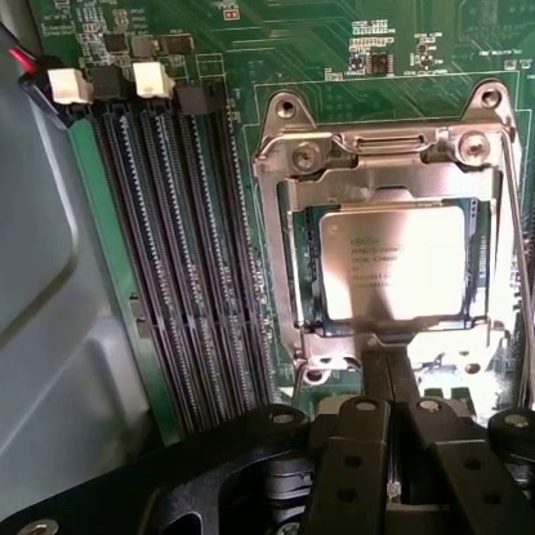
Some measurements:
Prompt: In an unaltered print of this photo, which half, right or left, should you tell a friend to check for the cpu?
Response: right

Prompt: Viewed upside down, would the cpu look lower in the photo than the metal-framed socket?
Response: no

